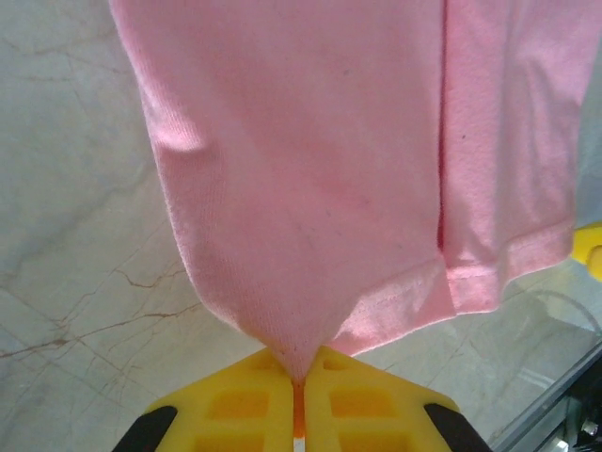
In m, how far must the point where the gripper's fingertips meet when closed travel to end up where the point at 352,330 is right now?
0.023

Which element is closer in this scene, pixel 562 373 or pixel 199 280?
pixel 199 280

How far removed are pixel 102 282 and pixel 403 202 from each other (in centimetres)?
9.4

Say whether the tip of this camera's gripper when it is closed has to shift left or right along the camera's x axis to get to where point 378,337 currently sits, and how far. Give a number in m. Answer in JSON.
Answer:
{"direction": "right", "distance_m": 0.026}

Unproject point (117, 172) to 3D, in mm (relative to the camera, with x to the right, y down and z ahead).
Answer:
(-39, -12, 81)

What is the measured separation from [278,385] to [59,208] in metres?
0.058

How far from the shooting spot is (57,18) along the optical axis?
0.231ft

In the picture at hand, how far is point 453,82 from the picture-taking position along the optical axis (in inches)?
4.99

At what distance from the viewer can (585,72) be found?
17.5 cm

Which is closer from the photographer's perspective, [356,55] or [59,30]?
[59,30]

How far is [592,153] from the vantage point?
224mm

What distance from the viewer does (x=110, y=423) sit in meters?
0.091

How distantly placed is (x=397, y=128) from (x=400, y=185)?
0.062ft

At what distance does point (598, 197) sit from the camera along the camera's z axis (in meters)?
0.244

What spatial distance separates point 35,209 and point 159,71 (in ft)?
0.125

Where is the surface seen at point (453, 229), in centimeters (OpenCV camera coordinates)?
(6.1, 0.1, 14.1)

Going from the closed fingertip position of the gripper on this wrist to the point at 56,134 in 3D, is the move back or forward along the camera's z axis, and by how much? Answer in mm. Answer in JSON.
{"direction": "back", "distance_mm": 19}

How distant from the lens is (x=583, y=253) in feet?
0.702

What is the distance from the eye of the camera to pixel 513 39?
14.2cm

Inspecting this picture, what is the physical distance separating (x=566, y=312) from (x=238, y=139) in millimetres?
269

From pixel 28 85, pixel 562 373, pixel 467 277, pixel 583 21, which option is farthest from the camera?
pixel 562 373

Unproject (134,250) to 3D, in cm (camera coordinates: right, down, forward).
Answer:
(-3.8, 0.5, 8.6)

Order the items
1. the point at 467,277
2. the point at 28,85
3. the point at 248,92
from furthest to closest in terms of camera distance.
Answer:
the point at 467,277, the point at 248,92, the point at 28,85

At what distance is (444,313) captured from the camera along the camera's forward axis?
0.461 feet

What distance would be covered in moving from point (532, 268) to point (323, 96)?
0.150m

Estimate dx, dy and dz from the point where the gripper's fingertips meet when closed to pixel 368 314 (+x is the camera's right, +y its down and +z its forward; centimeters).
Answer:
(2.1, -0.8, 2.0)

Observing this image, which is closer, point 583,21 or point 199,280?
point 199,280
